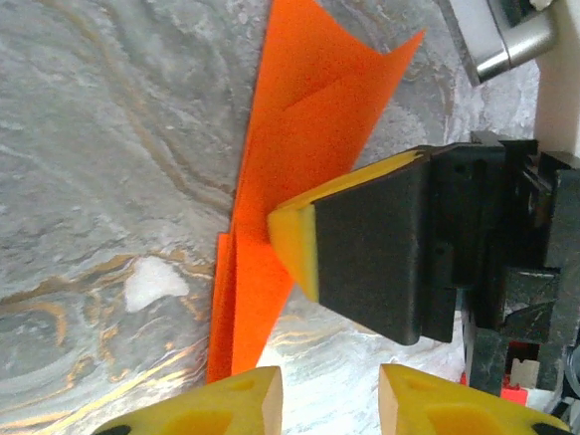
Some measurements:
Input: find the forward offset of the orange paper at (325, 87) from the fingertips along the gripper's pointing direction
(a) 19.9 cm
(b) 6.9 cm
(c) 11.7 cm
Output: (c)
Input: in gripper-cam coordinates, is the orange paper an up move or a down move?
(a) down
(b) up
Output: (b)
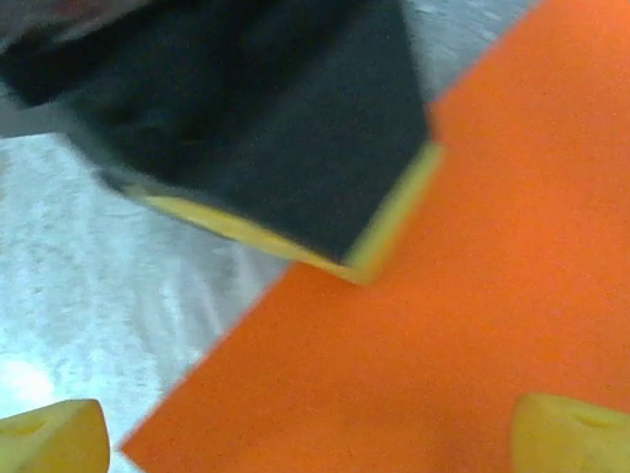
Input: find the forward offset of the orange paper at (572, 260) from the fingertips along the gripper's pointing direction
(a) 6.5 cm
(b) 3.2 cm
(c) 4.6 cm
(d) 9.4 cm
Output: (a)
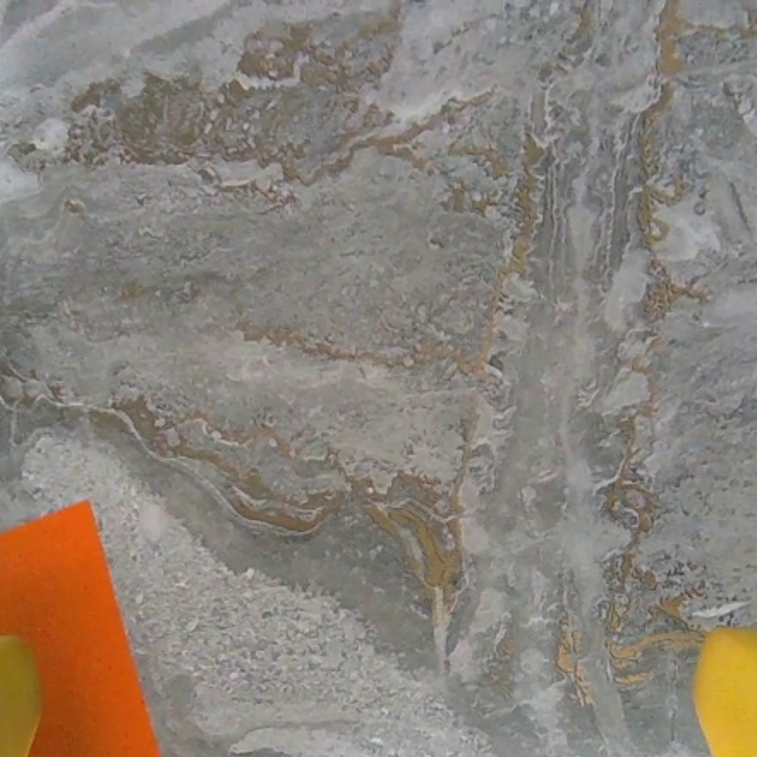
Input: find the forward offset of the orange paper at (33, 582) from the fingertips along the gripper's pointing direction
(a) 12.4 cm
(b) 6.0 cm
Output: (a)
